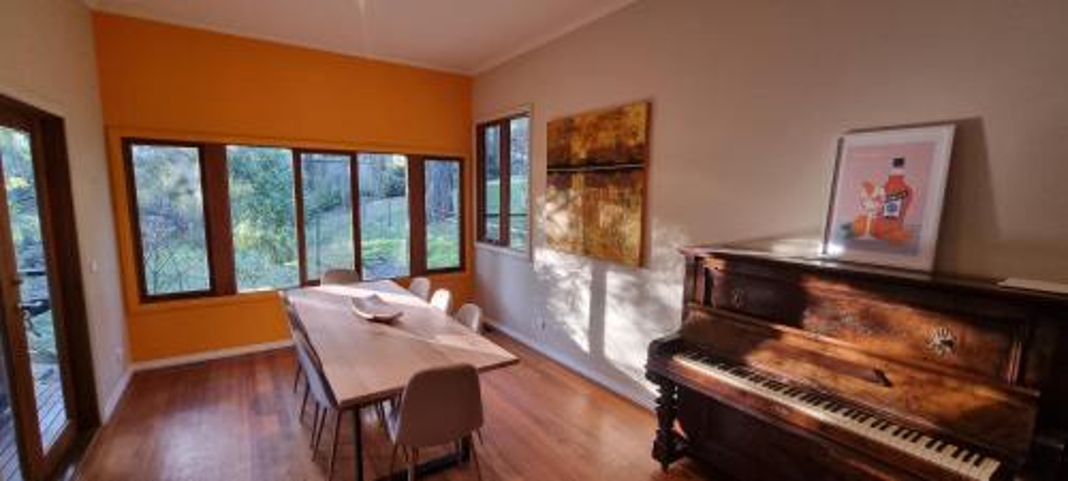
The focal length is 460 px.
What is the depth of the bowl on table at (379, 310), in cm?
286.5
